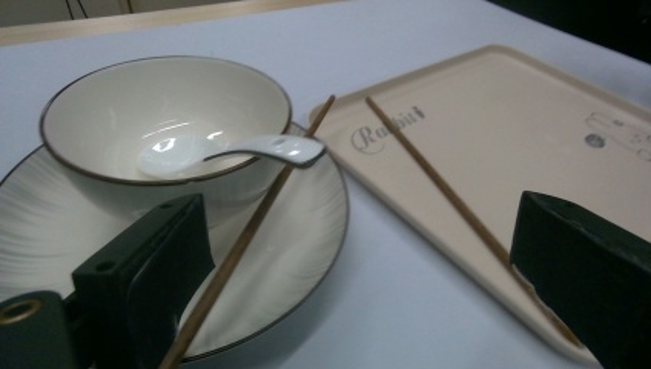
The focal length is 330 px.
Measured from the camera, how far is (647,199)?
293mm

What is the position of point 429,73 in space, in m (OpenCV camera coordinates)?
(0.121, -0.131, 0.389)

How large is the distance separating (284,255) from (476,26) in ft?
1.797

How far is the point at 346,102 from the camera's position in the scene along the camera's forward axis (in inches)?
12.55

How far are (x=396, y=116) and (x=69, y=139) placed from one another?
0.255 m

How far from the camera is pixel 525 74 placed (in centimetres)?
44.1

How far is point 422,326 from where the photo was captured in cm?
18.3

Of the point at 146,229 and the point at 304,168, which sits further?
the point at 304,168

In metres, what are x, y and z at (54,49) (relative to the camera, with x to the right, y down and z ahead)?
(-0.263, -0.130, 0.320)

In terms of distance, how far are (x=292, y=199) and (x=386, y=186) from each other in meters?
0.075

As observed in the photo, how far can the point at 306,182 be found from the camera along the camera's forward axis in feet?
0.743

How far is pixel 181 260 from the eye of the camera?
7.6 cm

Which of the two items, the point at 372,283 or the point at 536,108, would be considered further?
the point at 536,108

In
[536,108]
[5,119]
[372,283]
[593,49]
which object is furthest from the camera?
[593,49]

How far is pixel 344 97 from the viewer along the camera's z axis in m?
0.316

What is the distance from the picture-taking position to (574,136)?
13.77 inches

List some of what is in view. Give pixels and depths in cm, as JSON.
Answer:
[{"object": "white spoon", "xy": [246, 146], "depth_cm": 14.9}]

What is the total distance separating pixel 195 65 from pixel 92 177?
107 millimetres
